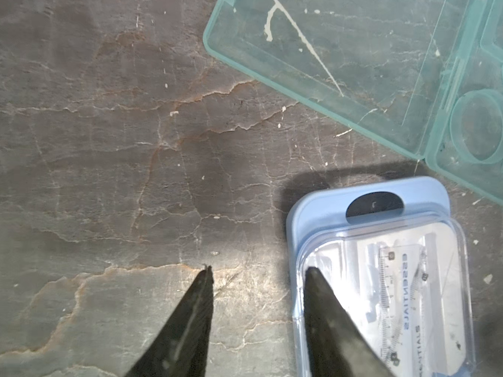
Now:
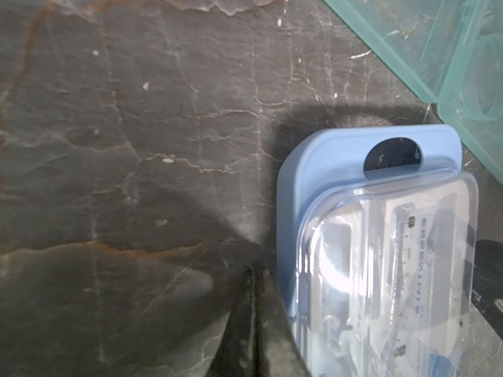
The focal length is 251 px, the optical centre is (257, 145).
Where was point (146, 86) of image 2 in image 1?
[203, 178]
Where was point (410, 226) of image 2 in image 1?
[390, 259]
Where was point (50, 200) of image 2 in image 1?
[161, 241]
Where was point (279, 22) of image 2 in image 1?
[279, 126]
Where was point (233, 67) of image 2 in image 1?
[251, 158]
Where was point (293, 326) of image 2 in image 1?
[296, 323]
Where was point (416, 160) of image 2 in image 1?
[401, 206]
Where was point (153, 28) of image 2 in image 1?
[205, 146]
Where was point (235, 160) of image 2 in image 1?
[256, 214]
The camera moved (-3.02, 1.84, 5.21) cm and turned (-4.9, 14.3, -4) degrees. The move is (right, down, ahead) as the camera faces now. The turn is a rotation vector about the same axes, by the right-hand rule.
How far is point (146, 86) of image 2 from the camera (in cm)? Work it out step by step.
Match in image 1: (203, 178)
Lens distortion: small
With the camera's turn undone = (203, 178) rotated by (4.9, -14.3, 4) degrees = (131, 152)
Parallax in y = 152 - 86 = 66 px
Pixels from centre = 152 - 145 = 7 px
Depth = (focal length × move down - pixels from centre × move ahead) / parallax = (251 × 1.84 - 7 × 5.21) / 66 = (461.84 - 36.47) / 66 = 425.37 / 66 = 6.4 cm
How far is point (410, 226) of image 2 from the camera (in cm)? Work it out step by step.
Match in image 1: (390, 259)
Lens distortion: small, but non-square pixels can throw off triangulation
Depth ≈ 9.9 cm
